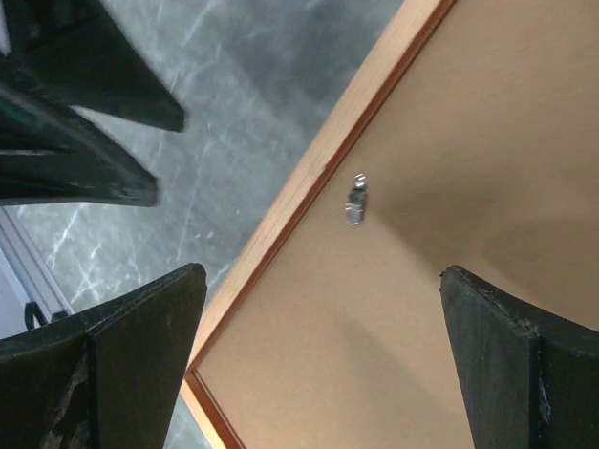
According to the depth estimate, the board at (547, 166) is 14.8 cm from the camera.
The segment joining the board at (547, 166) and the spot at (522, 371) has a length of 9.9 cm.
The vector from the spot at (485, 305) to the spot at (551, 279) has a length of 7.3 cm.
